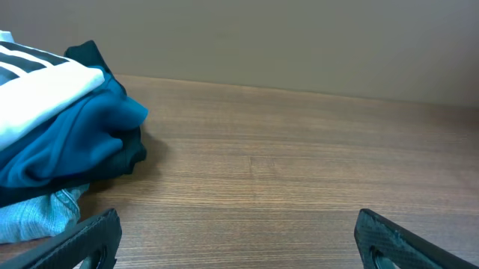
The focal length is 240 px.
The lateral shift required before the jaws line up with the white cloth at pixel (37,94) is 7.6 inches left.
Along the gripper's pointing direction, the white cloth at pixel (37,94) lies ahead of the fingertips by 6.0 inches.
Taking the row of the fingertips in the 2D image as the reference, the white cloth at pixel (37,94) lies above it.
